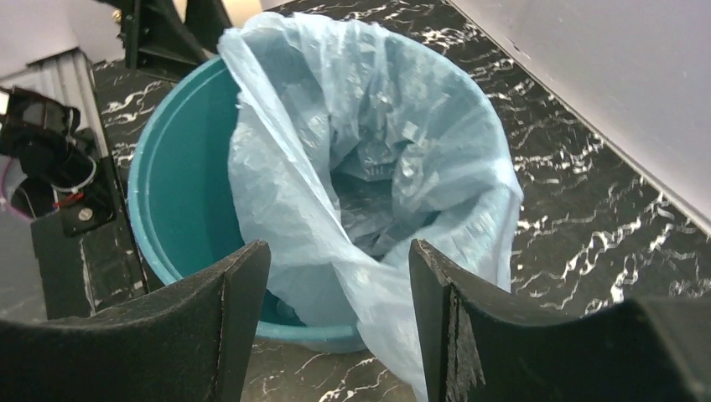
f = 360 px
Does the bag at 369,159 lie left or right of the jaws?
right

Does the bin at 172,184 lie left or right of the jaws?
left

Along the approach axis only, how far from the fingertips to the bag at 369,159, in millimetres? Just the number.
183

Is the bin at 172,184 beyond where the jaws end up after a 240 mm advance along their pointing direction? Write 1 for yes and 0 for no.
0

